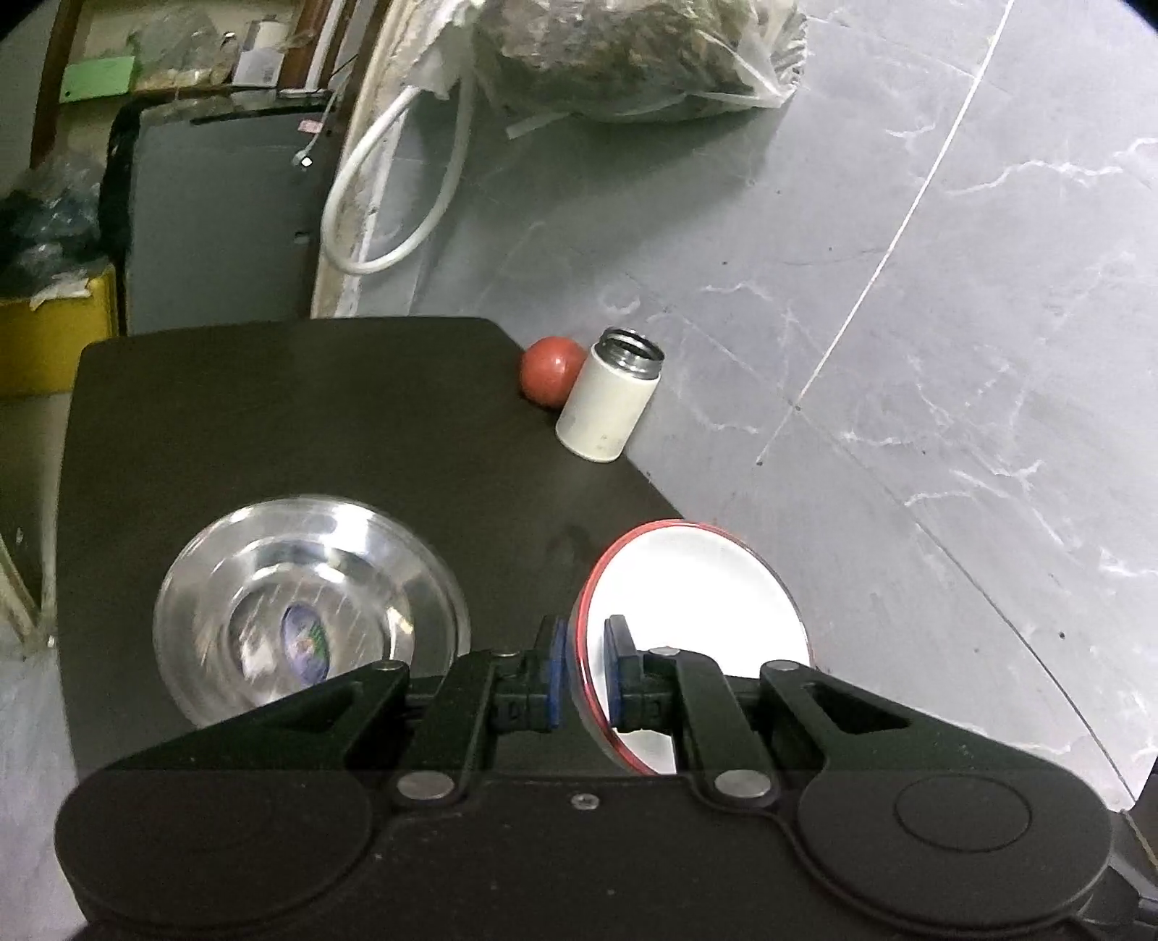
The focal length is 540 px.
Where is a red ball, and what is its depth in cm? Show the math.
Pixel: (551, 368)
Opposite edges: (531, 402), (564, 337)
Span in pixels = √((564 − 531)² + (402 − 337)²) = 73 px
True span ≈ 6.9 cm
Distance from the camera = focal length × true span / span in pixels = 540 × 6.9 / 73 = 51.0 cm
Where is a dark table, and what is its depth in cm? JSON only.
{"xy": [290, 419], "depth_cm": 37.6}
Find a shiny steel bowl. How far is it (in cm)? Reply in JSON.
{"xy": [312, 608], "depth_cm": 26.3}
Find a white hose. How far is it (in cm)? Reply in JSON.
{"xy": [375, 262], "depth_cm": 64.1}
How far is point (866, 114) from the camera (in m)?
0.28
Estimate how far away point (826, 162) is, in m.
0.32
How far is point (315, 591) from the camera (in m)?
0.27
